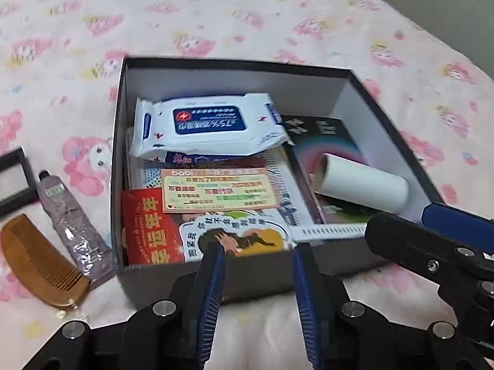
### Copying the photo's arrangement of the wooden comb seen at (35, 261) and the white roll seen at (338, 178) onto a shelf, which side would the wooden comb seen at (35, 261) occupy, left or right?
A) right
B) left
B

### If motion from the white roll seen at (338, 178)'s position to the wooden comb seen at (35, 261)'s position continued one more equal step, would it end up to the left or right of the wooden comb seen at (35, 261)?
A) left
B) right
A

